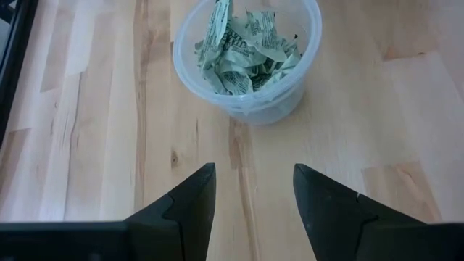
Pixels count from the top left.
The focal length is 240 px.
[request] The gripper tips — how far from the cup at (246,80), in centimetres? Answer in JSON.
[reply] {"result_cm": 8.0}
